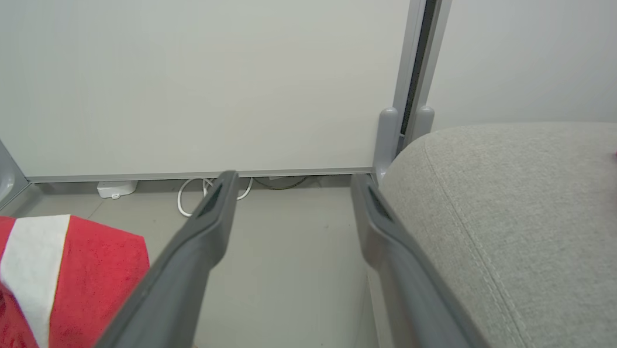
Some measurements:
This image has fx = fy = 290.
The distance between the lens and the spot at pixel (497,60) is 57.5cm.
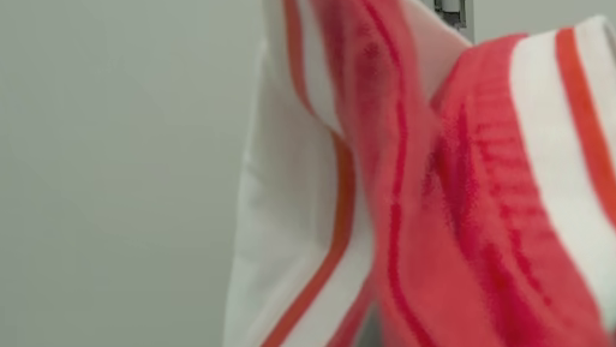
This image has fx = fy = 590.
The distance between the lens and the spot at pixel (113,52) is 65.5cm.
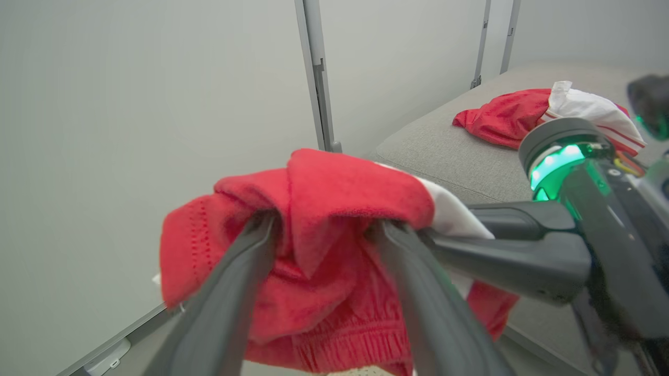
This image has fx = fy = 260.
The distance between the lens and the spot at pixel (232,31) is 52.7cm.
